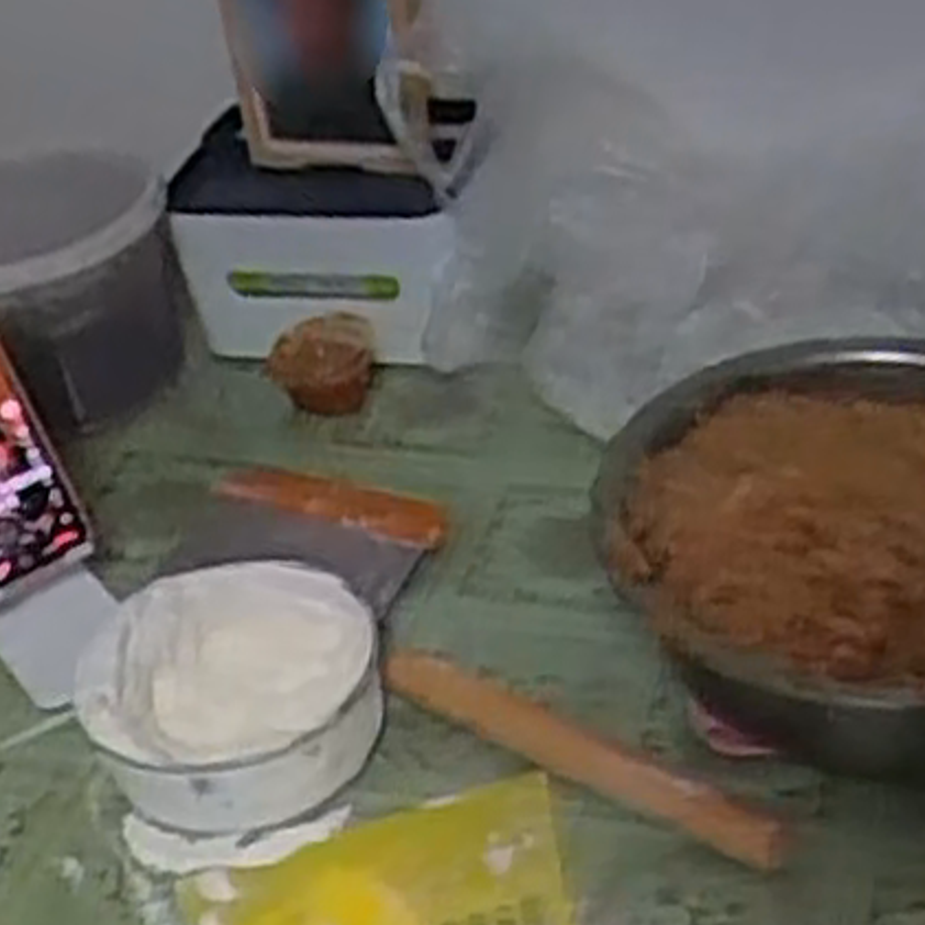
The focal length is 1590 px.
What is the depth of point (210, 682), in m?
0.739
